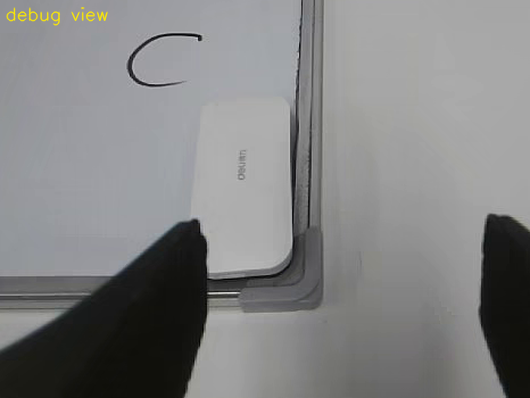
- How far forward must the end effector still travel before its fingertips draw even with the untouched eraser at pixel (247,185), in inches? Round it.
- Roughly 8 inches.
